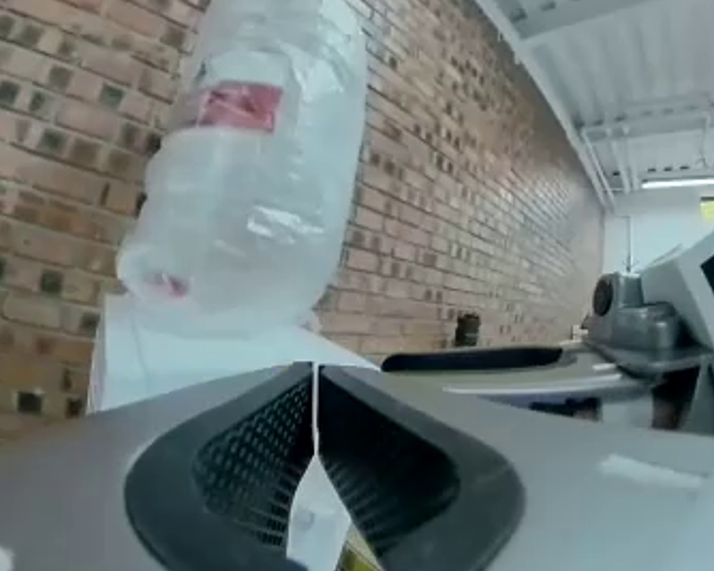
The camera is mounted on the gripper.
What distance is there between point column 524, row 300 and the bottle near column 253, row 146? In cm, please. 188 cm
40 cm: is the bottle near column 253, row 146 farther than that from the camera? No
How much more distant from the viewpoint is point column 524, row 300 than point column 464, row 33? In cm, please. 65 cm
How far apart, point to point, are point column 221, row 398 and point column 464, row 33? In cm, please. 166 cm
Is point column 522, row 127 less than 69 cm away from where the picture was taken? No
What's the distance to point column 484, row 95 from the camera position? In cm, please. 129 cm
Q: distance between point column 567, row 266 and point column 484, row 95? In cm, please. 182 cm
